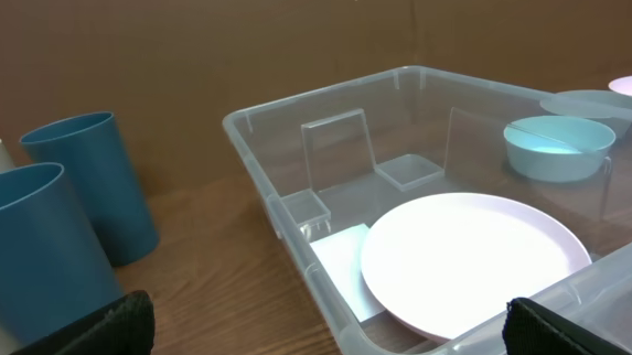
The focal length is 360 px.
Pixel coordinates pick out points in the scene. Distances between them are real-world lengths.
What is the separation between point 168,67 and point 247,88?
11.5 cm

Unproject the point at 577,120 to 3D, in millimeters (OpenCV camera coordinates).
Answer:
(223, -49, 294)

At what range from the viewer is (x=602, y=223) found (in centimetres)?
29.6

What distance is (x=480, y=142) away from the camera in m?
0.417

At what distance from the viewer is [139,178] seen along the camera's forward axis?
58.0cm

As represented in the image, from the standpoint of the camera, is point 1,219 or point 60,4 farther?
point 60,4

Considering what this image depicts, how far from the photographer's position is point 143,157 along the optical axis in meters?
0.568

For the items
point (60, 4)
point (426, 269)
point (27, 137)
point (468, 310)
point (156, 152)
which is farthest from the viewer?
point (156, 152)

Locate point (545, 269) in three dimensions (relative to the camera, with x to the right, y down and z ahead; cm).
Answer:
(18.7, 7.5, 28.0)

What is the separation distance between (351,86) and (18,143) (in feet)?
1.541

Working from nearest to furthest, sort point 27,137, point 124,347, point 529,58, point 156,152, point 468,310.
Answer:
1. point 124,347
2. point 468,310
3. point 27,137
4. point 156,152
5. point 529,58

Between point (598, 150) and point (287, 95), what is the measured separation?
1.403ft

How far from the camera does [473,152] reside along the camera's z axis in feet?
1.415

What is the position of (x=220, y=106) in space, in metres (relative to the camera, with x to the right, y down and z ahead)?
(-0.149, -0.111, 0.567)

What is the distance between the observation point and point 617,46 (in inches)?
29.26

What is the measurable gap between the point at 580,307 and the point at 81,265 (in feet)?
1.037

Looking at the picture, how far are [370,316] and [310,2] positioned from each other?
17.79 inches

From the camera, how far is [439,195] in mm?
371

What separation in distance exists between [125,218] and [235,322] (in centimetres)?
19.2

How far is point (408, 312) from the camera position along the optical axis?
0.273 m

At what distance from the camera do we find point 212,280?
0.380 m

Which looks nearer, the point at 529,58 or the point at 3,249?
the point at 3,249

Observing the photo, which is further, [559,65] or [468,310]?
[559,65]
